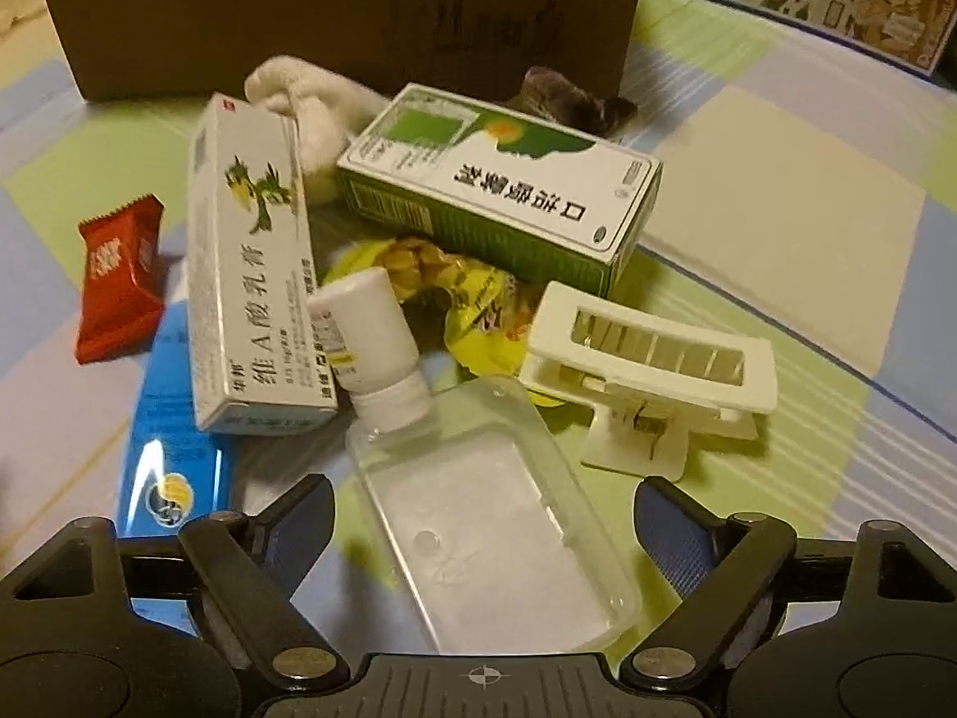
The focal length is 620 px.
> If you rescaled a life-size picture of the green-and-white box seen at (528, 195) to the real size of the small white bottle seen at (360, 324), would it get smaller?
yes
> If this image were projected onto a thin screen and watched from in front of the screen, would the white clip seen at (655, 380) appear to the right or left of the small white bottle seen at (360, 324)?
right
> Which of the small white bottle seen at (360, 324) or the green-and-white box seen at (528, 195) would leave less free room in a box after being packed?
the green-and-white box
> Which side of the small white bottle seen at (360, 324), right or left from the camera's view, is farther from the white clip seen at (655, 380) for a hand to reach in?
left
